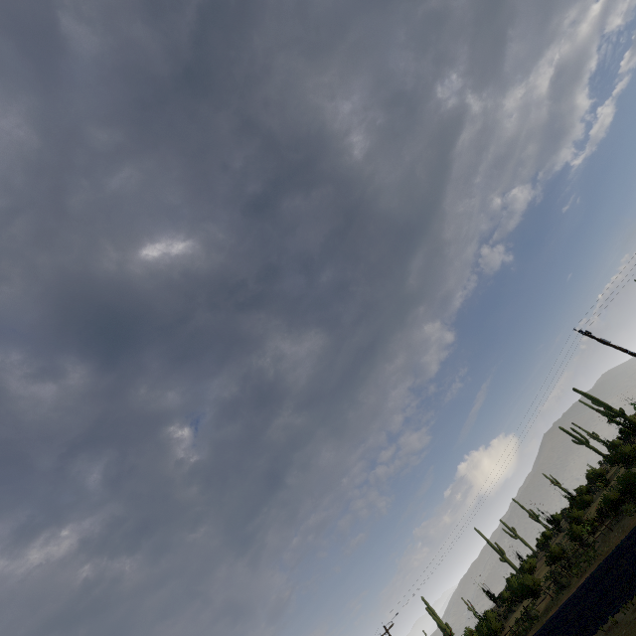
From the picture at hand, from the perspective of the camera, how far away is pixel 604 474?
47.7 m

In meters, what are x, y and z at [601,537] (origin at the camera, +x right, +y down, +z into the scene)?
(21.41, 16.54, 24.00)

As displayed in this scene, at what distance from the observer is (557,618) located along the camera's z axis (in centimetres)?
1984

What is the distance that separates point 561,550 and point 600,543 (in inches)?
532

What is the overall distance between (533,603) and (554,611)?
33.4ft

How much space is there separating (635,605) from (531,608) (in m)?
22.8

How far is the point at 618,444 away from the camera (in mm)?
54094

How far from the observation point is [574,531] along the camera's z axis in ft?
95.9

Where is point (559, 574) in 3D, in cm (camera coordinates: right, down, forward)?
(1802, 1914, 2369)

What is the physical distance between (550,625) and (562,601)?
8.43 feet

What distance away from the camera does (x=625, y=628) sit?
38.5 ft

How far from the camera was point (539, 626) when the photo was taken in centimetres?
2320

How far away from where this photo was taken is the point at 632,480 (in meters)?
21.8

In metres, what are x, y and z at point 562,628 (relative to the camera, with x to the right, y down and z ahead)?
(13.59, 17.23, 17.64)

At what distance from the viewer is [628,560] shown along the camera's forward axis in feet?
51.6

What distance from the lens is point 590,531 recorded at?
27.5m
